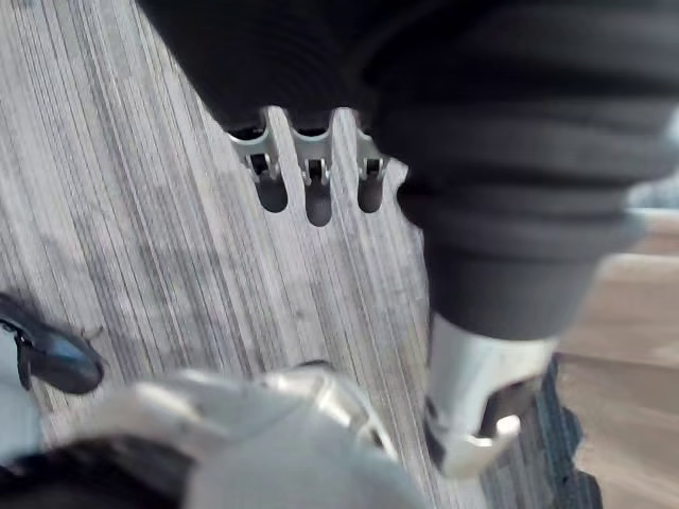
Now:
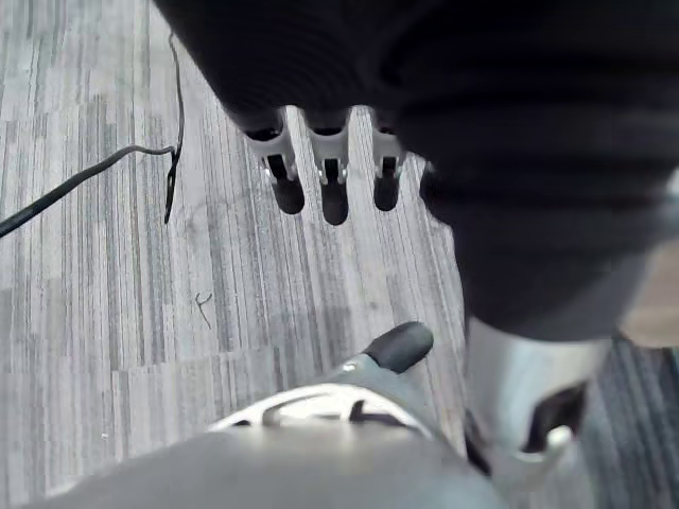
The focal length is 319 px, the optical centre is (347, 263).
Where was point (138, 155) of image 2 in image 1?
out of view
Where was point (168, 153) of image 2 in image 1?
out of view
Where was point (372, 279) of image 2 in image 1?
[296, 288]
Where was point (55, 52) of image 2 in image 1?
out of view
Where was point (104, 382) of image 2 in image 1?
out of view
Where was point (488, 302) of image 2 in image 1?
on the gripper
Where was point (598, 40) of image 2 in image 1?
on the gripper
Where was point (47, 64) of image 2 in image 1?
out of view
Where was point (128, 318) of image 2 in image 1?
out of view
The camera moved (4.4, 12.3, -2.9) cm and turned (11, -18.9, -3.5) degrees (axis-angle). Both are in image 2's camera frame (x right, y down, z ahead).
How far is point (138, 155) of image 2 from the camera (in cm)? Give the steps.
Same point in image 1: out of view, so can't triangulate
Depth ~ 67.0 cm
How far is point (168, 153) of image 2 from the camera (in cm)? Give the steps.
Same point in image 1: out of view, so can't triangulate
Depth ~ 66.4 cm
